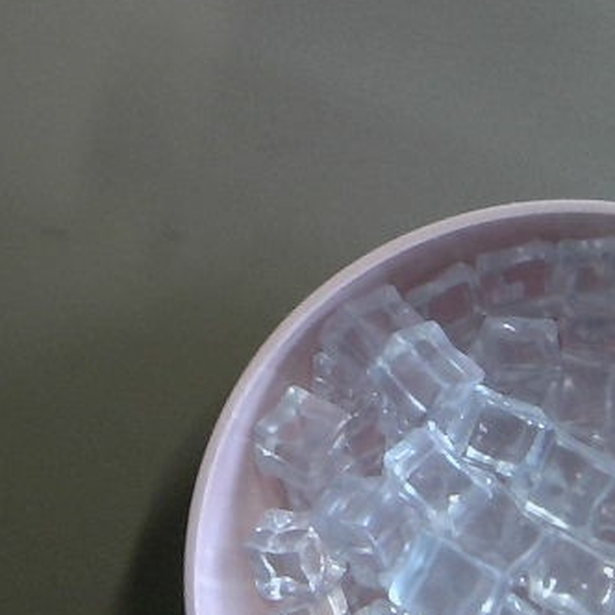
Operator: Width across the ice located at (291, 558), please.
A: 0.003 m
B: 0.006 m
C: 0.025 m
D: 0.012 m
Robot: C
